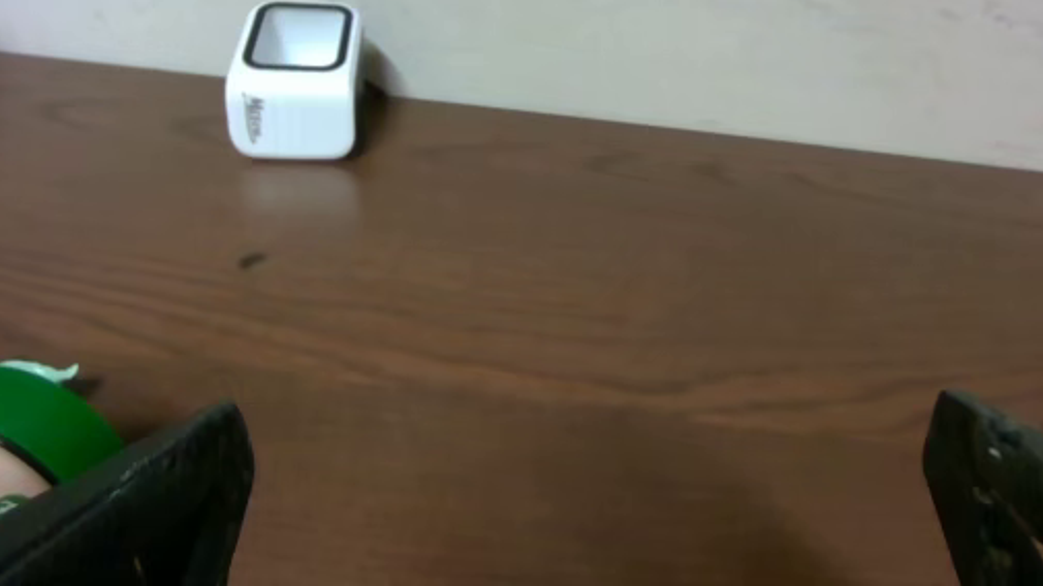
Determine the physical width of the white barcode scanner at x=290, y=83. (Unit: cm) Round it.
9cm
